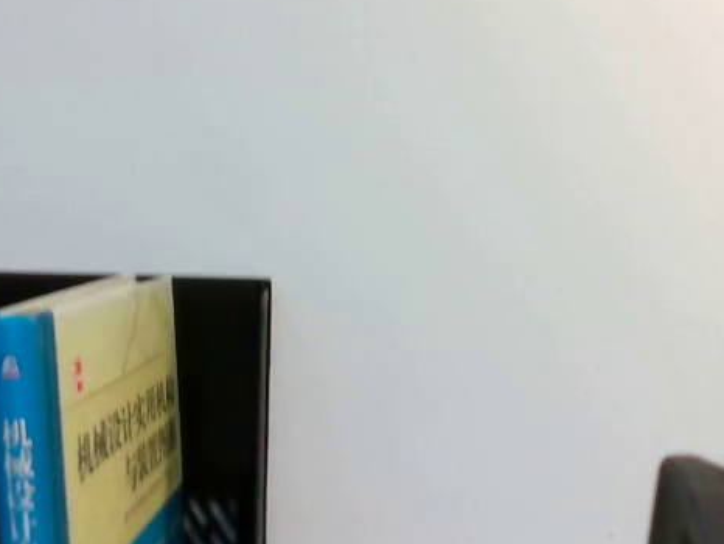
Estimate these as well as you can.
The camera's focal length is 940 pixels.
Q1. what's the real distance the spot at pixel (182,0) to the spot at pixel (160,504)
A1. 29.5 cm

Q2. In this picture, how far from the camera is the spot at pixel (121,98)?
A2. 57.2 cm

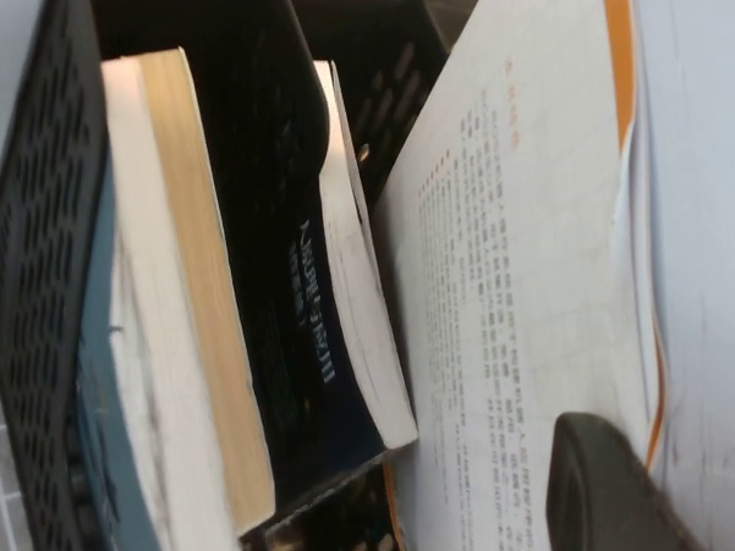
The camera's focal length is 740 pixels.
Q3. what's the real distance the spot at pixel (214,40) to the spot at pixel (274,125)
A3. 6.0 cm

Q4. In this picture, how far from the camera is the spot at pixel (214,20)?
A4. 34.0 cm

